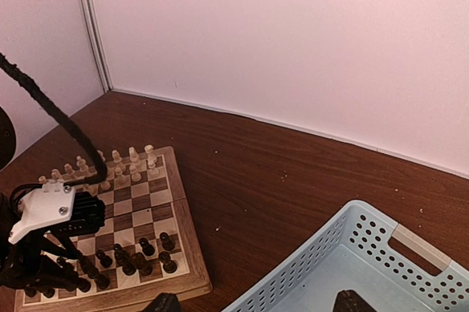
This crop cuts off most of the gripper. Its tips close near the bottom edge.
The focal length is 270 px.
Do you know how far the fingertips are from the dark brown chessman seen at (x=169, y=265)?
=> It's 24.2 cm.
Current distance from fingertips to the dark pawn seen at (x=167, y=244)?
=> Distance is 25.9 cm.
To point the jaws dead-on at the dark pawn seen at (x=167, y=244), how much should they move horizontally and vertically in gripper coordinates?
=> Shift 11.0 cm to the left and 13.7 cm down.
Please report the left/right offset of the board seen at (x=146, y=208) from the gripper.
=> That's 16.0 cm to the left.
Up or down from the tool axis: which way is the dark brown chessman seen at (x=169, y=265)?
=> It's down in the gripper's frame.
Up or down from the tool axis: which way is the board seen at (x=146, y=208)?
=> To aim directly at the board seen at (x=146, y=208), the end effector must shift, in its own frame, down.
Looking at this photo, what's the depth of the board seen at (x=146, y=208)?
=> I'd say 38.0 cm.
